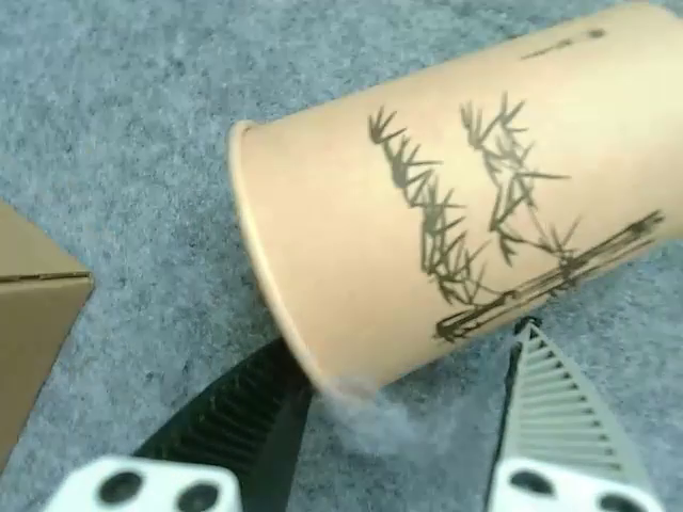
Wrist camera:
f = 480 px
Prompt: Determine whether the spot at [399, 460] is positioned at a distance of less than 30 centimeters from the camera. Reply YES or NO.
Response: YES.

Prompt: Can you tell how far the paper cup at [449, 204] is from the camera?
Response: About 8.5 centimeters.

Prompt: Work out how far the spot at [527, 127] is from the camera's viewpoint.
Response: About 8.5 centimeters.

